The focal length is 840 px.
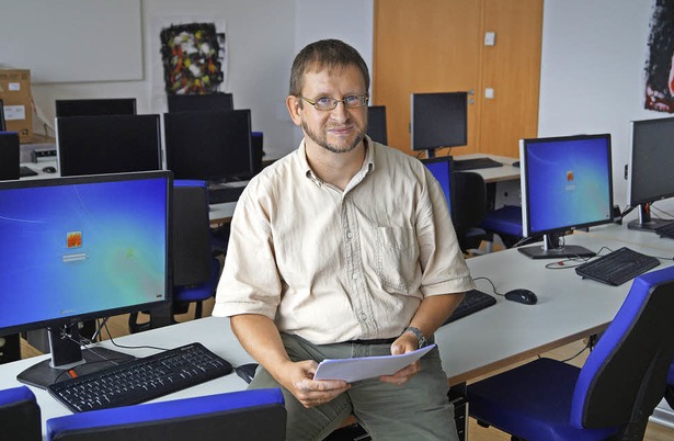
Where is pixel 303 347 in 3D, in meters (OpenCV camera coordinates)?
(-0.09, 0.32, 2.13)

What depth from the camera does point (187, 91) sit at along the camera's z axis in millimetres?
7805

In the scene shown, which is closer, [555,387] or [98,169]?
[555,387]

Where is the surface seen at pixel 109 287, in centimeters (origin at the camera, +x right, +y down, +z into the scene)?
(-59, 17, 217)

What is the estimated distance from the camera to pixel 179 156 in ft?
15.1

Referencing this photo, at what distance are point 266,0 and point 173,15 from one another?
1.08 m

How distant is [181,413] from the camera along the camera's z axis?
1.26 meters

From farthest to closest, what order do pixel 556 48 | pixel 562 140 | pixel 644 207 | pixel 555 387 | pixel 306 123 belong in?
pixel 556 48, pixel 644 207, pixel 562 140, pixel 555 387, pixel 306 123

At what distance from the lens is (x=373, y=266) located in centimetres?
214

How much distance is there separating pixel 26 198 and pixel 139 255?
0.33 m

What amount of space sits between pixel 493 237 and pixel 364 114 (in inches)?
155

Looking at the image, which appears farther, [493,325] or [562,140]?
[562,140]

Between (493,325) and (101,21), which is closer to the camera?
(493,325)

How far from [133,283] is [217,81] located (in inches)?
236

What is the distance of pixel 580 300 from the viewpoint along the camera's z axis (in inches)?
112

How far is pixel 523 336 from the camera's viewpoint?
8.15ft

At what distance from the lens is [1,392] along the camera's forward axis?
1225 millimetres

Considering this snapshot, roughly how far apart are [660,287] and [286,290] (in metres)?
0.92

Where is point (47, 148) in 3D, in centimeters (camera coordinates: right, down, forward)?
(-209, -52, 606)

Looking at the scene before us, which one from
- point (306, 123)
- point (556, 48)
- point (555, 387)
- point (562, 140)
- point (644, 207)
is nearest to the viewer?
point (306, 123)

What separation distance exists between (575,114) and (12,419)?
223 inches

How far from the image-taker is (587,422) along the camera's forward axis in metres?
2.19

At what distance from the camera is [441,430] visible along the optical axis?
2.03 metres
